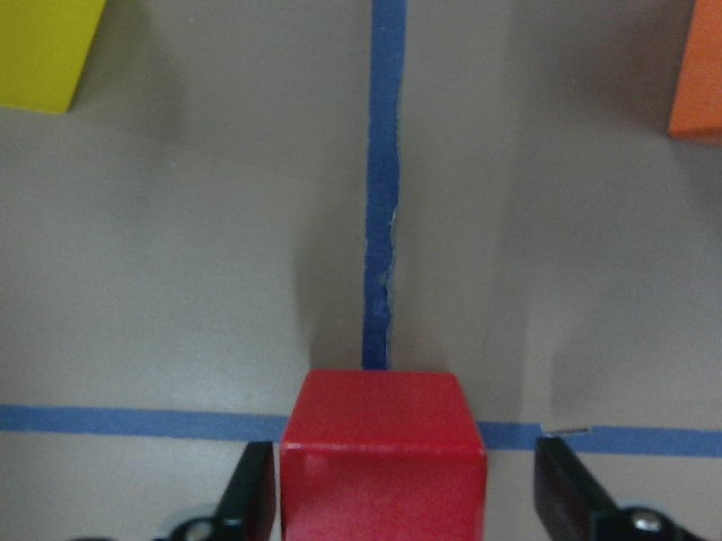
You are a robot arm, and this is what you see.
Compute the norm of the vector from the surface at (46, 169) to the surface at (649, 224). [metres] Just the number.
0.188

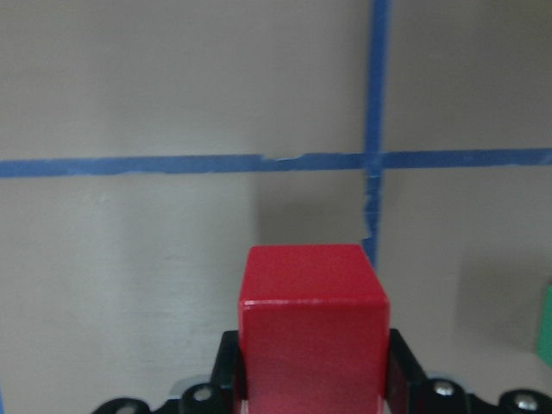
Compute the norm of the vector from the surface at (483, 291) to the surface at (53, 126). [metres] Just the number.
0.295

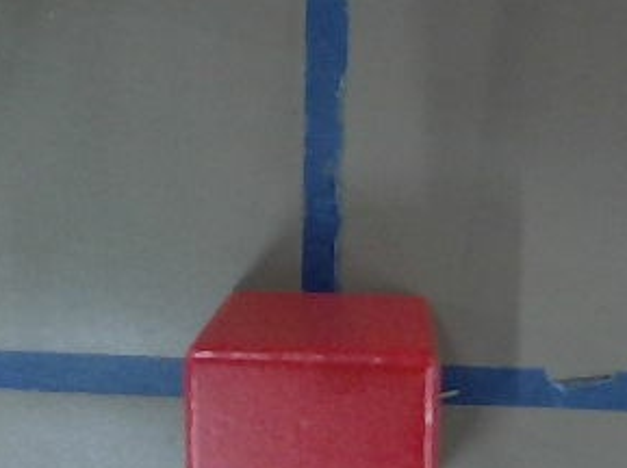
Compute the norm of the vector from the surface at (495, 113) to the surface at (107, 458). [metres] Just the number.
0.128

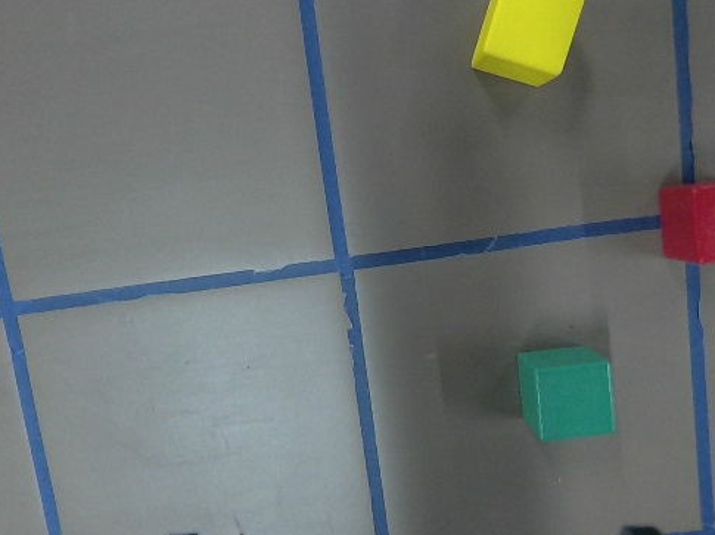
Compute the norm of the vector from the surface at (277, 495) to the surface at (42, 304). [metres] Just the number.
0.219

